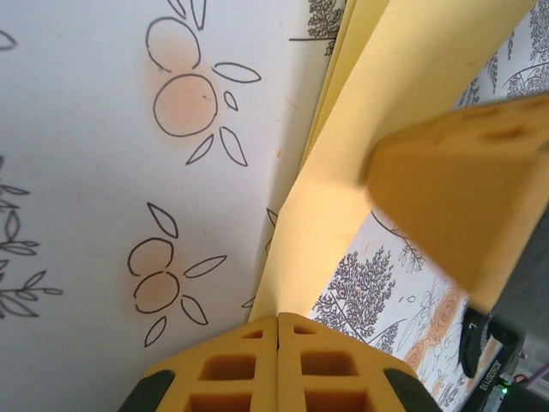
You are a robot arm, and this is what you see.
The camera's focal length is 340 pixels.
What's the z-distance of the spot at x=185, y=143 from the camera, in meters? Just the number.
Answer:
0.06
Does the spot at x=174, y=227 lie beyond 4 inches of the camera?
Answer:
no
